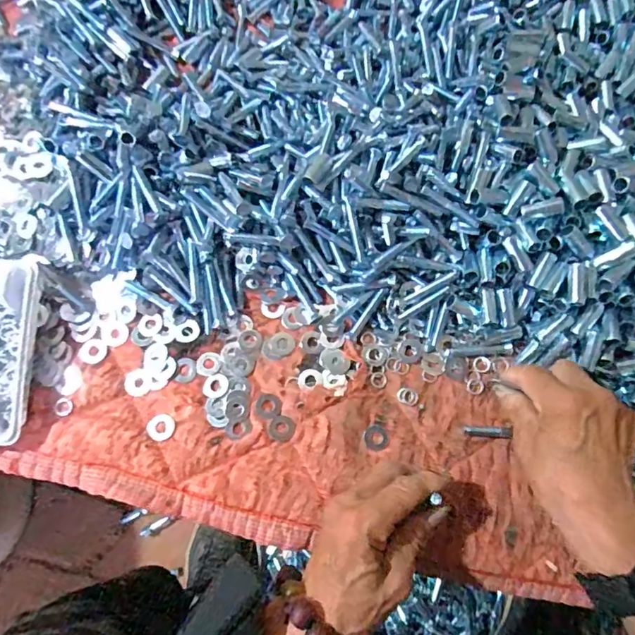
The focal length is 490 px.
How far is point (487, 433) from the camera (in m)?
0.420
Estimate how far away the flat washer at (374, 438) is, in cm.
42.2
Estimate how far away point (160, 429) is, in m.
0.409
